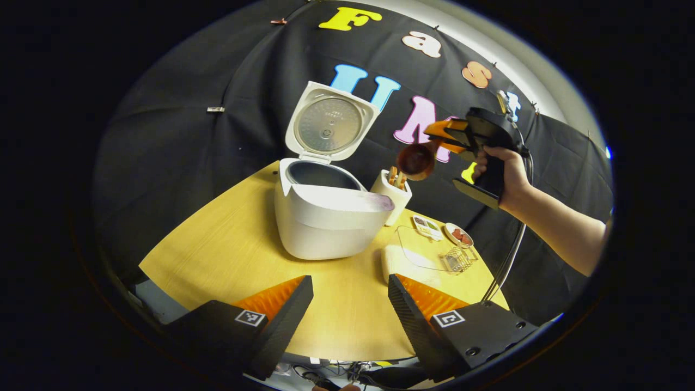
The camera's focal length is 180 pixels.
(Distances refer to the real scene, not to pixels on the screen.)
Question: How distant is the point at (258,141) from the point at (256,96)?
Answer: Best guess: 27.8 cm.

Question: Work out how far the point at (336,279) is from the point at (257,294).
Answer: Somewhere around 27.3 cm.

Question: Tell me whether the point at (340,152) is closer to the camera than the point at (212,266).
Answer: No

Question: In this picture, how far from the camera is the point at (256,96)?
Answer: 63.7 cm or so.

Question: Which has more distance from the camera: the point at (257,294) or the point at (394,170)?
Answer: The point at (394,170), I'd say.

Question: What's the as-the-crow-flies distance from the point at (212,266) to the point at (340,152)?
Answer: Estimated: 50.4 cm.

